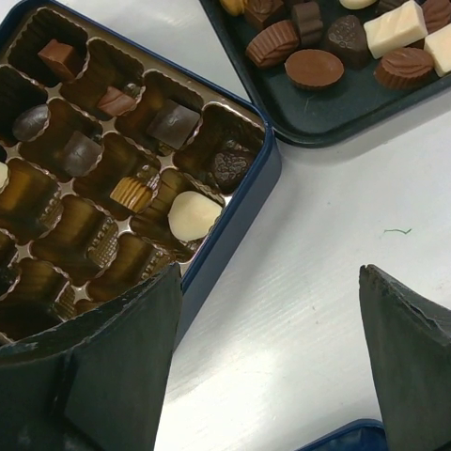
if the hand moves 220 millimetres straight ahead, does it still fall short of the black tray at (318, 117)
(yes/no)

No.

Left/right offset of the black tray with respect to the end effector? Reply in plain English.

For the black tray: 31 millimetres to the right.

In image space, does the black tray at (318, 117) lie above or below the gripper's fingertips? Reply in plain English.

In the 2D image, the black tray at (318, 117) is above the gripper's fingertips.

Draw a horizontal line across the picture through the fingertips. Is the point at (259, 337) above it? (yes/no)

No.

